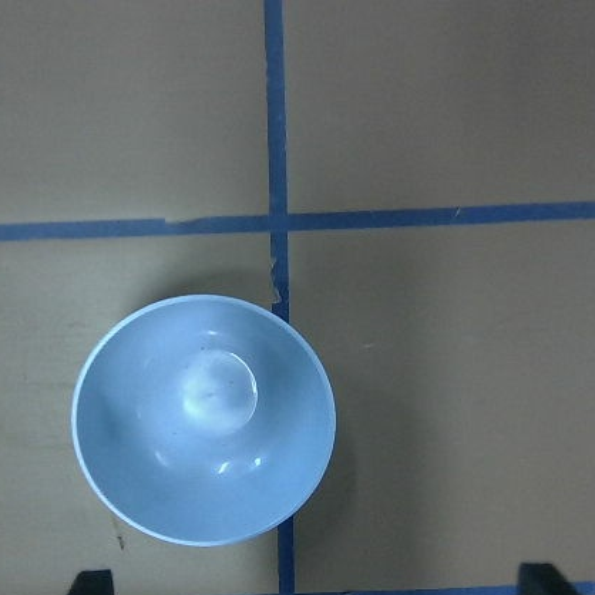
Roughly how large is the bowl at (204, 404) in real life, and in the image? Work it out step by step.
Actual size ~ 14.0 cm
Edges: (71, 420), (335, 420)
Size in pixels = 335 - 71 = 264 px
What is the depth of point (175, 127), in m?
0.363
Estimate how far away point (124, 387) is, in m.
0.378
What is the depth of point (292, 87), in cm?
35.8
